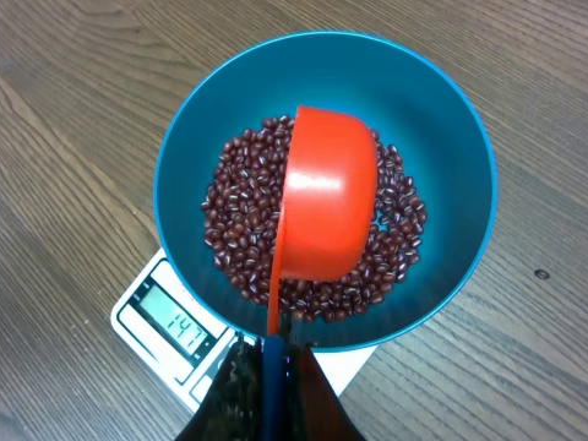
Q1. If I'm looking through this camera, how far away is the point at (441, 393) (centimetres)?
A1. 25.9 centimetres

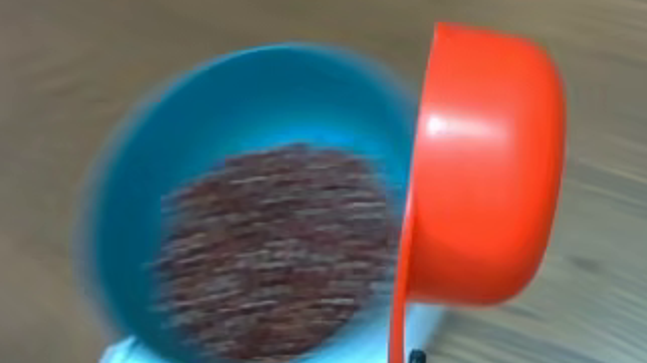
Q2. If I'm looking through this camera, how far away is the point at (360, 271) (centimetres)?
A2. 33.1 centimetres

